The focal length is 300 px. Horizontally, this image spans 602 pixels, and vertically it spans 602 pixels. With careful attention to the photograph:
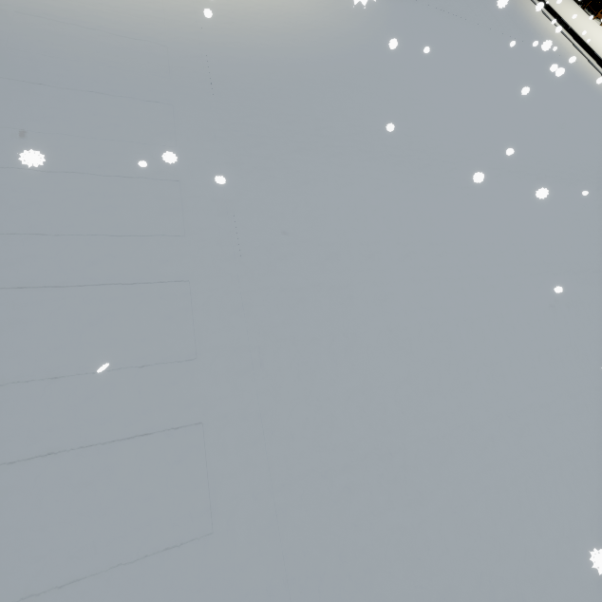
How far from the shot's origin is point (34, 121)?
135 inches

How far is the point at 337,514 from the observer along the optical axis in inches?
107

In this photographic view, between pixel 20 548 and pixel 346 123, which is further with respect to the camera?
pixel 346 123

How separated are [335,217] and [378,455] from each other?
300 centimetres

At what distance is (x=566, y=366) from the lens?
4505 mm

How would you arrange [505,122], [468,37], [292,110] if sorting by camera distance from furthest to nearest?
[468,37] → [505,122] → [292,110]

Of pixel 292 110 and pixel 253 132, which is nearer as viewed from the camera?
pixel 253 132

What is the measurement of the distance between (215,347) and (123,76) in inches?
160

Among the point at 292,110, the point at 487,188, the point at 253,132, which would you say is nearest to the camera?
the point at 253,132

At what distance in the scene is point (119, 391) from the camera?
2572 mm

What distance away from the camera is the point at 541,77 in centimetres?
1043

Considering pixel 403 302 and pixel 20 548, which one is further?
pixel 403 302

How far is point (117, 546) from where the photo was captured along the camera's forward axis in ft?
7.16

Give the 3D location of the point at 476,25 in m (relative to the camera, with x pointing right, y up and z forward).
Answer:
(6.15, 9.69, 10.66)

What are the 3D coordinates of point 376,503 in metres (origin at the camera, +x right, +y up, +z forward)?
(0.71, -1.90, 2.86)

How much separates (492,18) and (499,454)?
16.0m

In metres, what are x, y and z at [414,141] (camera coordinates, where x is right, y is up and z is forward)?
(2.20, 3.09, 5.90)

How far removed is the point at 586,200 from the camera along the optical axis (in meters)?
7.25

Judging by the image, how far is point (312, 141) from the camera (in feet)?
16.0

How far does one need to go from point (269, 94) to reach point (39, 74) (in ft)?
10.1

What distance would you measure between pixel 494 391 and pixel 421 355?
3.59 ft

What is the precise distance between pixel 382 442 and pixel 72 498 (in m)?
2.65

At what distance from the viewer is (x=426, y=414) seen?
11.3 ft
